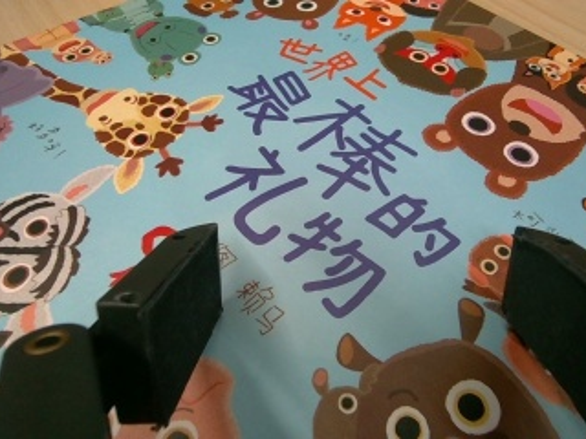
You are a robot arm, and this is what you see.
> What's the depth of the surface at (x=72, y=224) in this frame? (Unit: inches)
4.8
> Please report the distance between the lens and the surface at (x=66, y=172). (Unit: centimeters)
13.3
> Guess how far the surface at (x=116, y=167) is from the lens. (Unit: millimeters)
133
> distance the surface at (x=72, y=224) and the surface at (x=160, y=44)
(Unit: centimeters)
8.9
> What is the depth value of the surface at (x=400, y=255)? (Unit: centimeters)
10.9
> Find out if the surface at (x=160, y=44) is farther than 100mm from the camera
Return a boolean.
true
